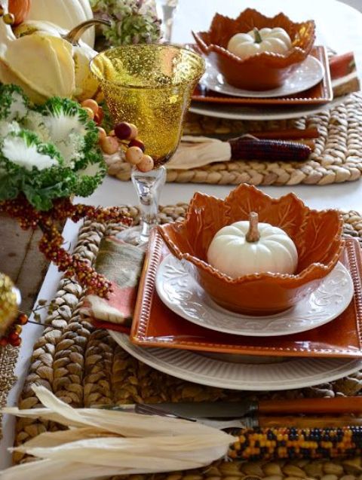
[request] How far from the camera would you say the orange square plate near (295,99) is?
[reply] 61.8 in.
[request] Camera-to-gold mercury glass goblet range?
[reply] 48.5 in.
[request] From the camera, how far is the orange glazed pottery near (265,285)?
[reply] 42.1 in.
[request] I'm trying to figure out if point (172,174) or point (44,363) is closer to the camera. Which?
[reply] Point (44,363).
